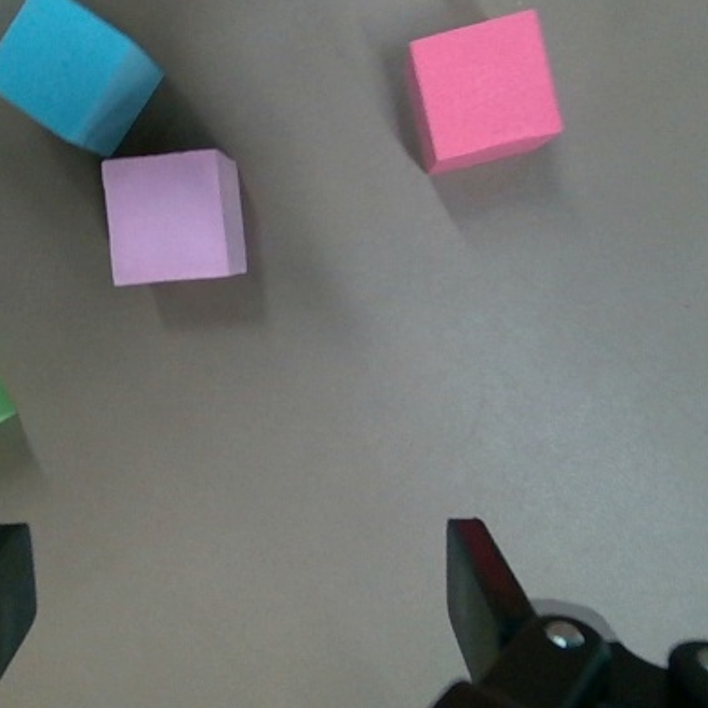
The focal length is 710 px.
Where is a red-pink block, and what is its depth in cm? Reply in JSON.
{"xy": [478, 77], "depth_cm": 33.1}
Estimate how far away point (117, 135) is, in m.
0.401
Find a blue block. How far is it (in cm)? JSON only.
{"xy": [68, 68], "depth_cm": 35.1}
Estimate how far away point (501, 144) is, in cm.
33.2
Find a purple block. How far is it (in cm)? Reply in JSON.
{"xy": [171, 204], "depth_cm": 34.8}
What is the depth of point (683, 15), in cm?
37.6
